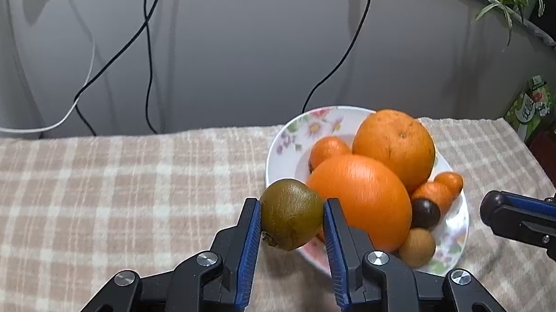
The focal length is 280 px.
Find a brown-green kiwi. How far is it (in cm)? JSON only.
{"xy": [291, 213], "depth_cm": 11.4}
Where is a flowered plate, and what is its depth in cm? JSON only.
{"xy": [293, 134], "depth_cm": 23.0}
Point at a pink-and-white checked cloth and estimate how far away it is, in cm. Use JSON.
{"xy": [73, 219], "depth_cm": 15.3}
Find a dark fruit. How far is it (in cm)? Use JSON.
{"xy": [425, 213], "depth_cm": 16.7}
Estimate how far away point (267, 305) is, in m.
0.15
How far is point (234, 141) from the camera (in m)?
0.25
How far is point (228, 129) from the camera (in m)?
0.26
